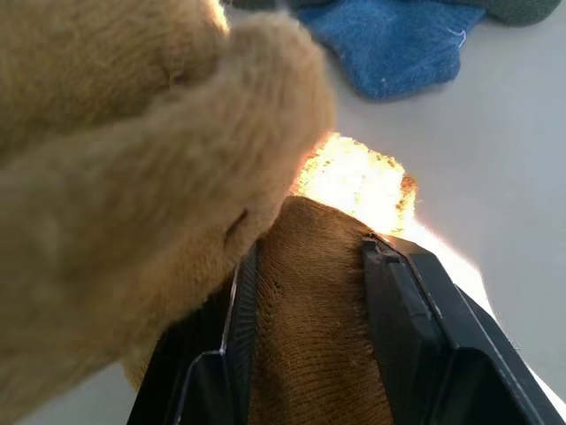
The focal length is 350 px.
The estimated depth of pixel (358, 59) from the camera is 135 millimeters.
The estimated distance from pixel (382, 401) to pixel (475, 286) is 52 millimeters.
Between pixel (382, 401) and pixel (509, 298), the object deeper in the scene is pixel (509, 298).
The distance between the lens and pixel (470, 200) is 125 millimeters.
